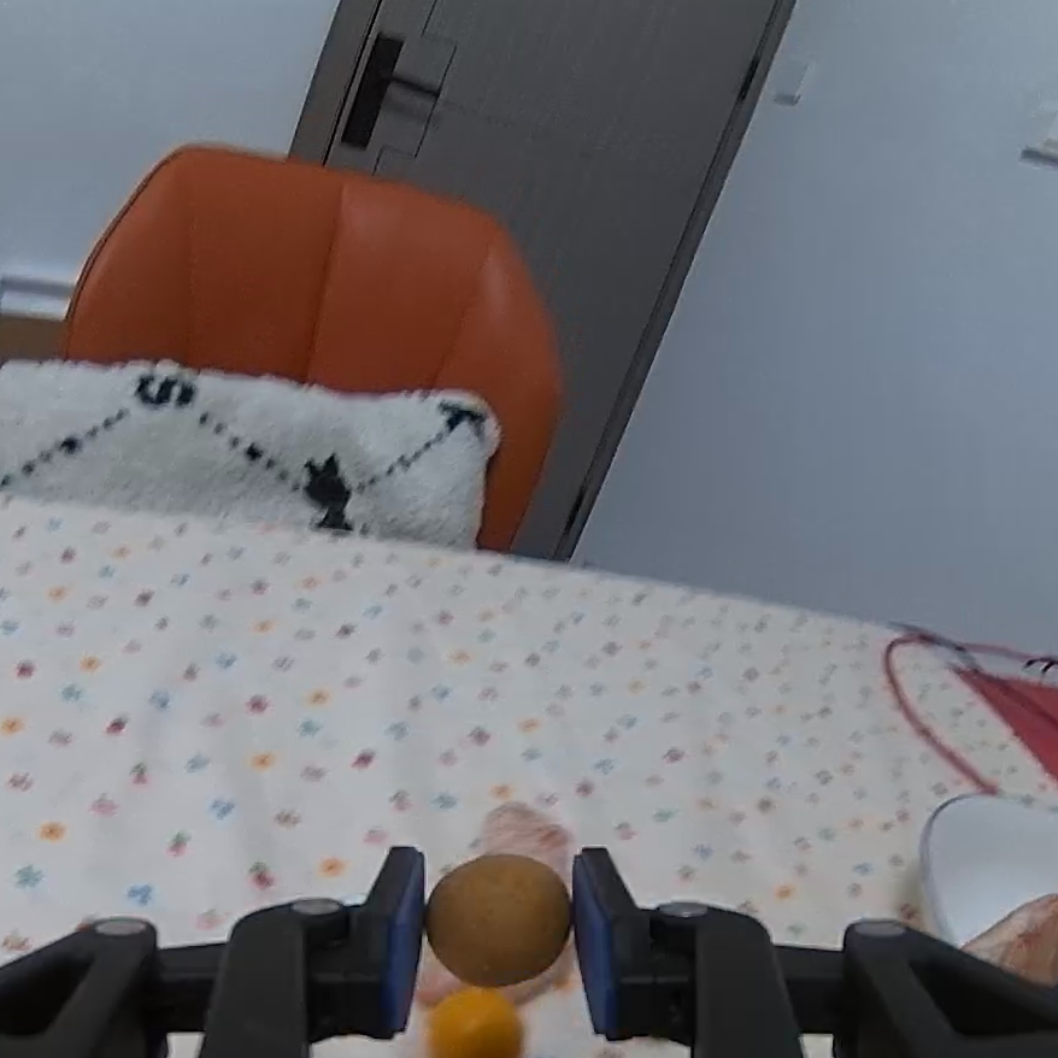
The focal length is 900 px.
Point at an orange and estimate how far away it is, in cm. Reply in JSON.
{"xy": [470, 1029], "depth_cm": 21.0}
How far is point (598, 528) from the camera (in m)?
2.082
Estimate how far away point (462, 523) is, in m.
0.813
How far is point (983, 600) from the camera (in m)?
1.103
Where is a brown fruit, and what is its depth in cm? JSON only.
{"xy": [498, 915], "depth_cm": 14.0}
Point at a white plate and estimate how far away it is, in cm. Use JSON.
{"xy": [993, 854], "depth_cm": 35.7}
